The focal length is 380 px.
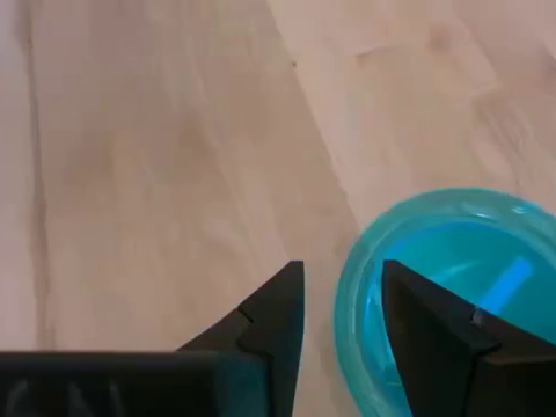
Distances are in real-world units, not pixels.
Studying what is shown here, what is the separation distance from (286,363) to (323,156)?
0.19m

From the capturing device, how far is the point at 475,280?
0.21 meters

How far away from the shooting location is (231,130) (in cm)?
26.5

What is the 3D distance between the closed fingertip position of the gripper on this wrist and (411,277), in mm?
23

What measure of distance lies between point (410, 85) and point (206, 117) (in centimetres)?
15.0

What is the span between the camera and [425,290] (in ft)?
0.27

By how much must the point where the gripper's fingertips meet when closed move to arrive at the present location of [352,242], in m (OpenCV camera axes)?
(0.027, 0.002, 0.118)

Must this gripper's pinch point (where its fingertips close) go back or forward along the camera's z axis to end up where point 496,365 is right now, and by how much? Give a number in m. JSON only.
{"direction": "back", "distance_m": 0.057}

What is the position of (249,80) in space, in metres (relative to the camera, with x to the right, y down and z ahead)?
(-0.021, -0.095, 0.280)

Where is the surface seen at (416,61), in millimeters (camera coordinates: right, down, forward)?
(105, -111, 275)

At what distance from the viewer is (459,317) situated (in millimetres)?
67

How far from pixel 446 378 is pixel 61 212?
0.25m

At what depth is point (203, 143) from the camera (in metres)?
0.26

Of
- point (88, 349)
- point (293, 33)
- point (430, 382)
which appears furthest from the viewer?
point (293, 33)

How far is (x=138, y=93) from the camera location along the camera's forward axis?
28.5 centimetres

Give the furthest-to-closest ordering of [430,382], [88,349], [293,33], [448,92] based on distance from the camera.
[293,33], [448,92], [88,349], [430,382]

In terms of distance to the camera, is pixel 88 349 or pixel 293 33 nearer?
pixel 88 349

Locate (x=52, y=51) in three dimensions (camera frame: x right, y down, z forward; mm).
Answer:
(-178, -125, 309)

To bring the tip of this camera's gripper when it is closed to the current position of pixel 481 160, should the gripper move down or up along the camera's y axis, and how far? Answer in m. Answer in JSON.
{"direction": "up", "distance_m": 0.051}

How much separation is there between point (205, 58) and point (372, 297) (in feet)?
0.71

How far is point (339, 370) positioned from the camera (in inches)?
7.84

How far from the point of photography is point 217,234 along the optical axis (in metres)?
0.24

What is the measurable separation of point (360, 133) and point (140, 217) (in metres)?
0.16

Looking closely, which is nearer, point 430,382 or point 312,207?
point 430,382

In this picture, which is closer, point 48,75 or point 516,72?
point 516,72

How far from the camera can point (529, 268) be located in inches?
8.21

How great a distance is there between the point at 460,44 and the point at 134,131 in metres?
0.25
